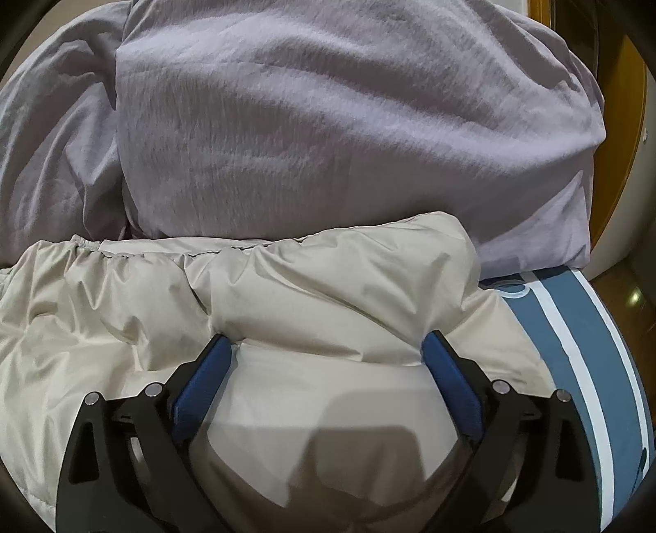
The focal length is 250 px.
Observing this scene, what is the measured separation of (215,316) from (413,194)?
0.121 metres

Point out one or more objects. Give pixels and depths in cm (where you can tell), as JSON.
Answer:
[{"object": "duvet", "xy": [328, 123], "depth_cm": 10.2}, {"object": "striped sheet", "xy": [582, 349]}, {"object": "jacket", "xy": [308, 295], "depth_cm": 10.8}]

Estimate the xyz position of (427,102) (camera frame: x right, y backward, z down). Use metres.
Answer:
(0.053, -0.107, -0.088)

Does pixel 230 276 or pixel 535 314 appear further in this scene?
pixel 535 314

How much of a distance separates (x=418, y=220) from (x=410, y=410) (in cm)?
9.5

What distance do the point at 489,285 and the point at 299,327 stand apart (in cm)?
19.2

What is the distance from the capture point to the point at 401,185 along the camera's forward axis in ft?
0.412

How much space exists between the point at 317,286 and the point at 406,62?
12.2cm

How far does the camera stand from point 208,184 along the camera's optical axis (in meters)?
0.122

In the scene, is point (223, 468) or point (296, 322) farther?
point (296, 322)

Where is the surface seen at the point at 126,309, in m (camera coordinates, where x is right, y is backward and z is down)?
(-0.100, -0.094, 0.021)

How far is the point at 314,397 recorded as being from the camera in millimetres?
91

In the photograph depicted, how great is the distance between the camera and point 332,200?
0.424ft

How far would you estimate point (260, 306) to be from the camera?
0.107 m

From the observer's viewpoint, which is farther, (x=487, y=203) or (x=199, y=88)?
(x=487, y=203)

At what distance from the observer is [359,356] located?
0.343 feet

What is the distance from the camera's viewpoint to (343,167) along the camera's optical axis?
0.116 metres

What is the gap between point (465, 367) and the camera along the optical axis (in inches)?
3.16
